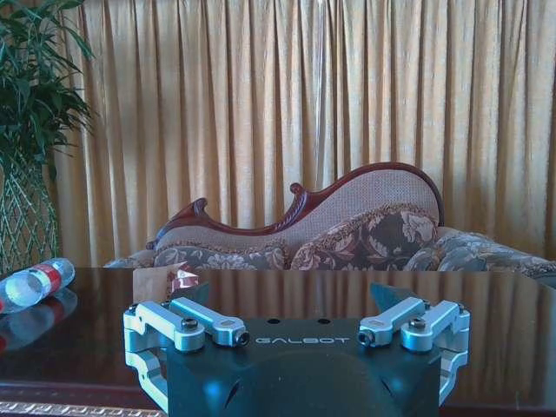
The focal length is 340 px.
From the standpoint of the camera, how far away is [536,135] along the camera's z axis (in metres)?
2.30

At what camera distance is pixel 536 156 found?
2313mm

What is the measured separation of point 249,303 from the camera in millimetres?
584

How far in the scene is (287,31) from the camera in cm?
236.7

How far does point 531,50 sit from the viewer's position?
89.39 inches

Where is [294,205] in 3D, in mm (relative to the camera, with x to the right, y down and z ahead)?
(112, -28, 1967)

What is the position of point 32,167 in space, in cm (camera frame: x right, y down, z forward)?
(-140.2, -25.0, 194.9)

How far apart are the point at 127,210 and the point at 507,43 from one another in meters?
2.96

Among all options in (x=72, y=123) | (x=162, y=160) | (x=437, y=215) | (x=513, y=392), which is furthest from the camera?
(x=162, y=160)

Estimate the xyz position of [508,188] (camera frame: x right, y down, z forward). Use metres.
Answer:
(1.644, -0.150, 2.369)

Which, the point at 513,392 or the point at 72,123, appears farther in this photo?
the point at 72,123

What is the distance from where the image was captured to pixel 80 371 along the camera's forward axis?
15.76 inches

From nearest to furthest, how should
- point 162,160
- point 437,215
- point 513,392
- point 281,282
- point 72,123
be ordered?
1. point 513,392
2. point 281,282
3. point 437,215
4. point 72,123
5. point 162,160

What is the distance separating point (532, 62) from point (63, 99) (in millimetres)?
2997

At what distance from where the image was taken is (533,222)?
2346mm

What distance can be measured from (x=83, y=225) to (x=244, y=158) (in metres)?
1.38

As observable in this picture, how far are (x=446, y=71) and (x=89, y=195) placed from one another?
9.024 ft

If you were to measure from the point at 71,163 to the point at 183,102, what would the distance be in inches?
39.25

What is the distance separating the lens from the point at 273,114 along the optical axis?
242.8cm

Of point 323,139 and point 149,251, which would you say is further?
point 323,139

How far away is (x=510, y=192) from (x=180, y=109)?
2.44 metres

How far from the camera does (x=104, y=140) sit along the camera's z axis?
2.57 m
